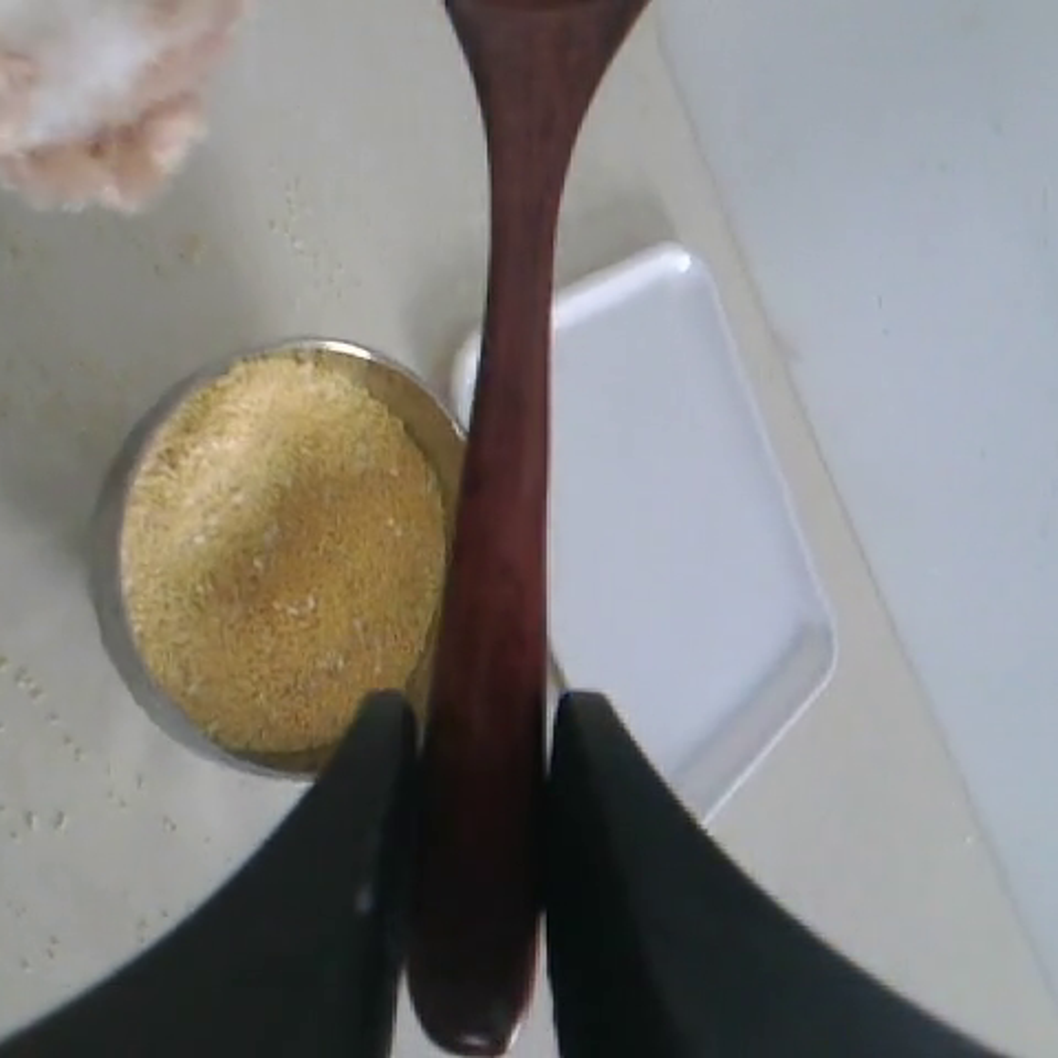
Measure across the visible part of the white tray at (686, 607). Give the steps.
Real size ≈ 25.8 cm
Opposite edges: (570, 289), (742, 776)
Apparent size = √((742 - 570)² + (776 - 289)²) = 516 px
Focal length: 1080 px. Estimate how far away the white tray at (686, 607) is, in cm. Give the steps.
Depth = focal length · real size / apparent size = 1080 · 25.8 / 516 = 54.0 cm
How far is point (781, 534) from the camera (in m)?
0.60
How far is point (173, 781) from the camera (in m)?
0.36
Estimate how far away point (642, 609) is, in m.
0.52
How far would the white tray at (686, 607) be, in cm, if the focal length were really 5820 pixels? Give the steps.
Depth = focal length · real size / apparent size = 5820 · 25.8 / 516 = 291.0 cm
